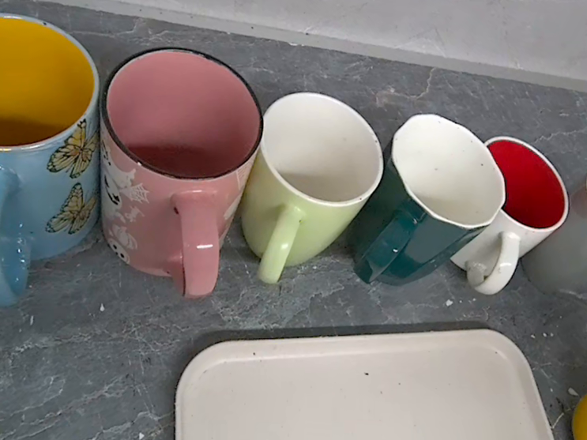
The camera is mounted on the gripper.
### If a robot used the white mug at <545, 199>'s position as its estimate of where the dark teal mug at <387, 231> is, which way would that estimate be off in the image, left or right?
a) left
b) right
b) right

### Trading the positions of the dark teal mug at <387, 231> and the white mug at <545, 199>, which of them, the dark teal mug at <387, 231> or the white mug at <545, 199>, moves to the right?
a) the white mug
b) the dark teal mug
b) the dark teal mug

